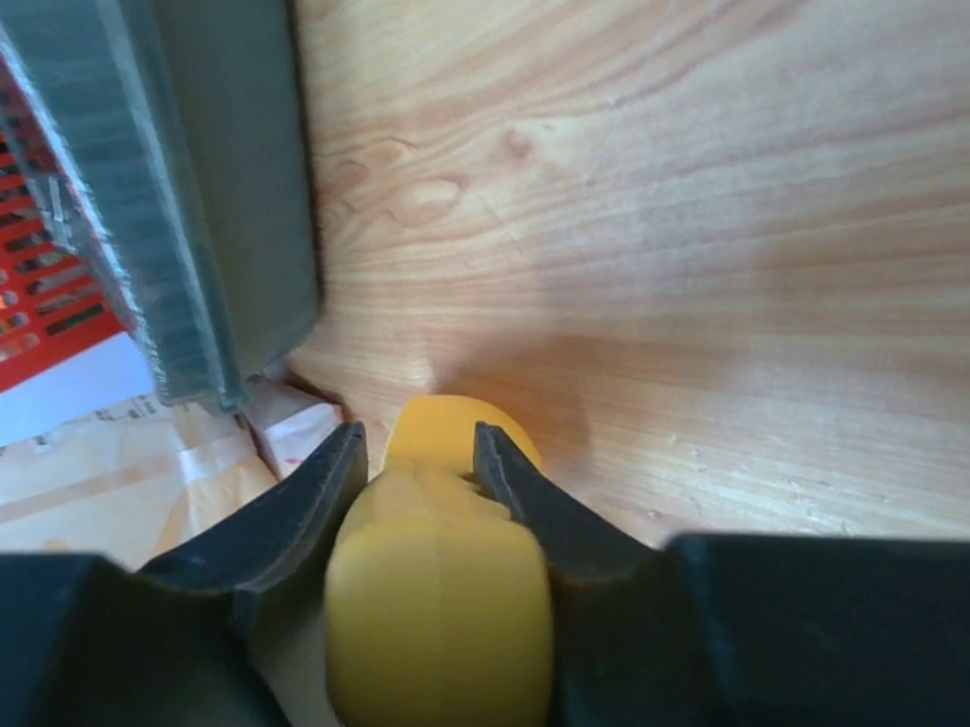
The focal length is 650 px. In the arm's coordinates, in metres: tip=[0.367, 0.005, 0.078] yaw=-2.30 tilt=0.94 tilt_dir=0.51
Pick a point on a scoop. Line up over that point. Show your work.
Scoop: pixel (441, 583)
Going straight down, the gripper lands at: (587, 340)
Offset right in the picture ~ 0.060 m (measured parallel to the ground, though from here the point appears left of the landing spot)
Offset up in the picture ~ 0.039 m (measured parallel to the ground, though from here the point appears below the landing spot)
Picture right, in the arm's axes = (cos(yaw), sin(yaw)) = (cos(-2.30), sin(-2.30)) = (-0.666, -0.746)
Picture up, in the arm's axes = (-sin(yaw), cos(yaw)) = (0.746, -0.666)
Move = offset right * picture right + offset up * picture up = 0.060 * (-0.666, -0.746) + 0.039 * (0.746, -0.666) = (-0.011, -0.071) m
New position = tip + move = (0.367, 0.005) + (-0.011, -0.071) = (0.356, -0.066) m
Distance to move = sqrt((-0.011)**2 + (-0.071)**2) = 0.072 m
Already lined up (within 0.02 m)? 0.072 >= 0.02, so no
